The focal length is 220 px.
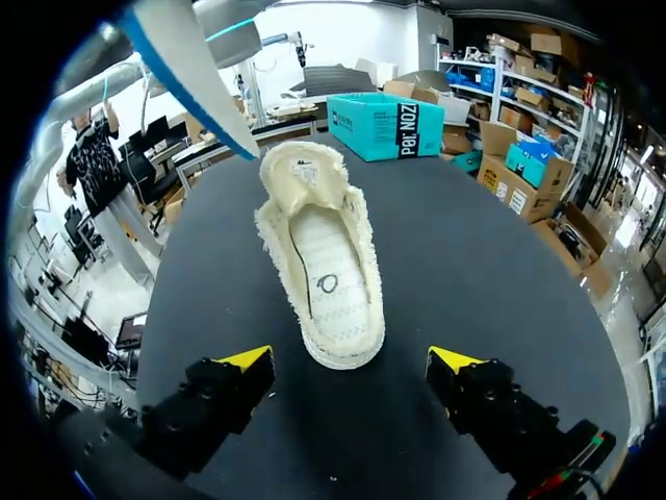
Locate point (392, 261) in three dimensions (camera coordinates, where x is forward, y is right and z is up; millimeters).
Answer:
(265, 55, 5)

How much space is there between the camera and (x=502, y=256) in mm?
263

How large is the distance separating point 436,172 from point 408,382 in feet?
1.449

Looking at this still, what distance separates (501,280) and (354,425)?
0.243m

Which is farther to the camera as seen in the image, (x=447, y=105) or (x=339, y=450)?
(x=447, y=105)

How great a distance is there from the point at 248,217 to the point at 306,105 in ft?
4.653

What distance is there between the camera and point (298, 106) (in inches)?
46.83

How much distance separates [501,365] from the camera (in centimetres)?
6.2

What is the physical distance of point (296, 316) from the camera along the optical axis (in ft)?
0.733

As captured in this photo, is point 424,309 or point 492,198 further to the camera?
point 492,198

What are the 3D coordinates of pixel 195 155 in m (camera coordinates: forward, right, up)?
(0.995, -0.960, 0.695)

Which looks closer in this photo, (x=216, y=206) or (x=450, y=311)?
(x=450, y=311)

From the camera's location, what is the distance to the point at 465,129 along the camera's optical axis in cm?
160.4

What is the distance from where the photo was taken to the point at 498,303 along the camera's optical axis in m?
0.214

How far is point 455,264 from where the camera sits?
0.847 ft

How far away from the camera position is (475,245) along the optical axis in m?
0.279

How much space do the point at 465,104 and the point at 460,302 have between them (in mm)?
2124
